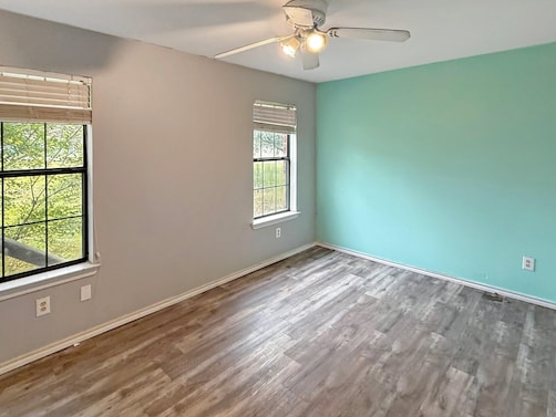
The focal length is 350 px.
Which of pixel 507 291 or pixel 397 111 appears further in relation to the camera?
pixel 397 111

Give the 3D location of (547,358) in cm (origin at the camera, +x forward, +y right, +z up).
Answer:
(248, 192, -107)

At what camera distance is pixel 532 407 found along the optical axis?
201 centimetres

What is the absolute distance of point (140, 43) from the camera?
9.61ft

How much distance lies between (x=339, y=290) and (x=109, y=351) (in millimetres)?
2182

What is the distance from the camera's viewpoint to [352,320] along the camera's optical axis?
3045mm

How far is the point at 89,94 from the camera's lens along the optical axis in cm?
266

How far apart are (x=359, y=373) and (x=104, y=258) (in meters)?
2.13

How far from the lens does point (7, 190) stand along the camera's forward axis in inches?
93.2

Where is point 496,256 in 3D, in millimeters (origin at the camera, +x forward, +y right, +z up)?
(3539, 2207, -483)

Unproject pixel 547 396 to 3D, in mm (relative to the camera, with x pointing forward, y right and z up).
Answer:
(2101, 1627, -1137)

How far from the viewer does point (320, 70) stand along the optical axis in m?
4.08

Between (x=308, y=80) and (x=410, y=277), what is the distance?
2811mm

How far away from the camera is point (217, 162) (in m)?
3.67

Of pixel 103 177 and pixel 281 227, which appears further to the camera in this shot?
pixel 281 227

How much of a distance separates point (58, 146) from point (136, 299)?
4.59 ft

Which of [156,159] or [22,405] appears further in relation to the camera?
[156,159]

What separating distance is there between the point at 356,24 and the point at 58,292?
2.92 meters

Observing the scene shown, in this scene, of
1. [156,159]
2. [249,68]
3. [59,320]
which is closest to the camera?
[59,320]

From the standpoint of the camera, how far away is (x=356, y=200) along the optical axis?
4.68 m

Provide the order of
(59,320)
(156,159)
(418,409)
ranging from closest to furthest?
1. (418,409)
2. (59,320)
3. (156,159)

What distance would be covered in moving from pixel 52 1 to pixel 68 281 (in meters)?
1.88

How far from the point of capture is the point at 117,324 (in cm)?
294
